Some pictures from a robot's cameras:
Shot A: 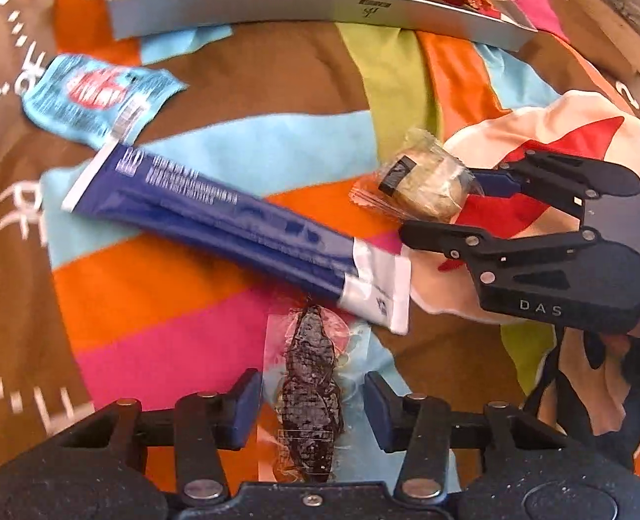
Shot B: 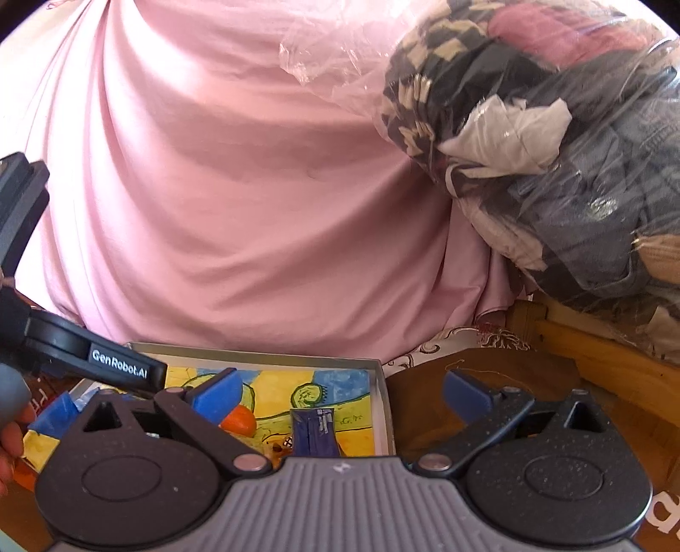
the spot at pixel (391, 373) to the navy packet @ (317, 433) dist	15.0 centimeters
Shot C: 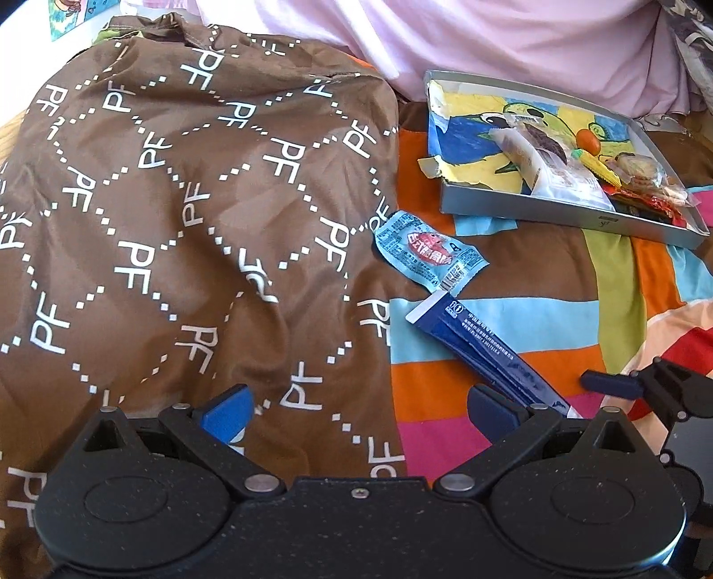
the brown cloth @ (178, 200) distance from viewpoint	20.0 centimeters
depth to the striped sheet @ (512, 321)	24.2 centimeters
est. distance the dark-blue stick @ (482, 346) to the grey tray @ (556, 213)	15.0 centimeters
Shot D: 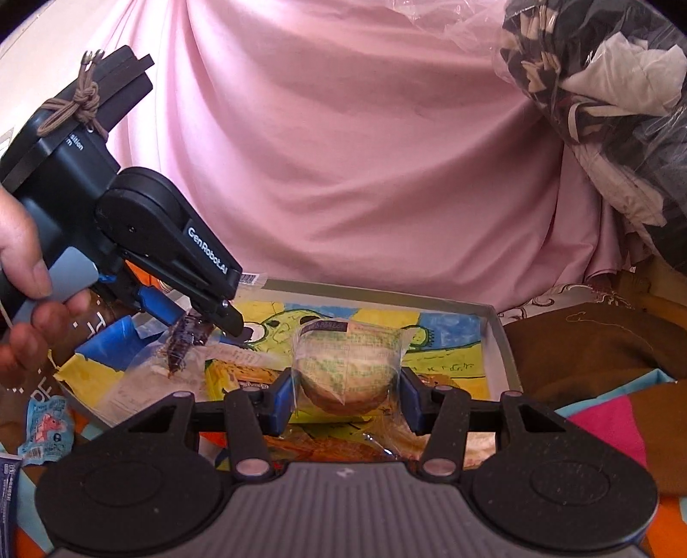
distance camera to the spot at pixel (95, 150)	9.5 centimeters
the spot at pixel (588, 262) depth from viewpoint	31.5 centimeters
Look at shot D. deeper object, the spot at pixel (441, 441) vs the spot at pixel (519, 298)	The spot at pixel (519, 298)
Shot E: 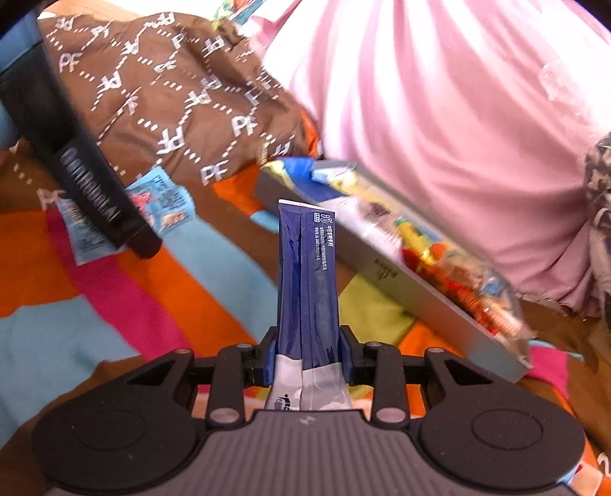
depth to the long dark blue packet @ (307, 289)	14.5 centimeters
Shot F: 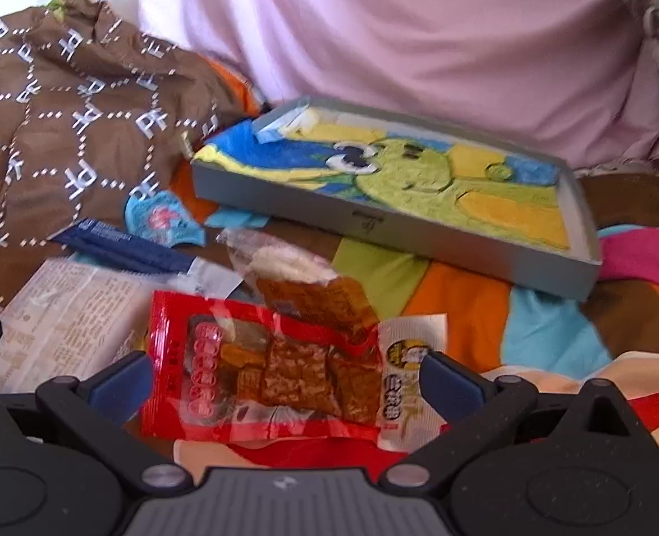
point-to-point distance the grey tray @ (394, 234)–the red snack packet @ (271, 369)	14.4 centimeters
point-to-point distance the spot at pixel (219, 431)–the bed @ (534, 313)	23.0 centimeters
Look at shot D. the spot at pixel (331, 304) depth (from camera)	36.0 centimeters
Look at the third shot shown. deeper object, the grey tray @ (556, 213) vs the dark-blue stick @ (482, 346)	The grey tray
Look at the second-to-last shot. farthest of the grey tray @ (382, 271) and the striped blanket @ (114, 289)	The grey tray
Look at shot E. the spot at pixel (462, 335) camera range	22.5 centimeters
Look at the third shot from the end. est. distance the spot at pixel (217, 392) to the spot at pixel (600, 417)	23.7 centimeters
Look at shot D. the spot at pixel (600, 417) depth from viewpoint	14.1 centimeters
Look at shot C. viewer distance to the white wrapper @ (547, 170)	24.4 centimeters
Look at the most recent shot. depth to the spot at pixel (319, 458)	20.4 centimeters
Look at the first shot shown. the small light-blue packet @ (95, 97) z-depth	16.3 centimeters
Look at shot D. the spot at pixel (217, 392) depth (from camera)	17.2 centimeters
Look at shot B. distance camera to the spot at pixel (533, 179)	21.5 centimeters
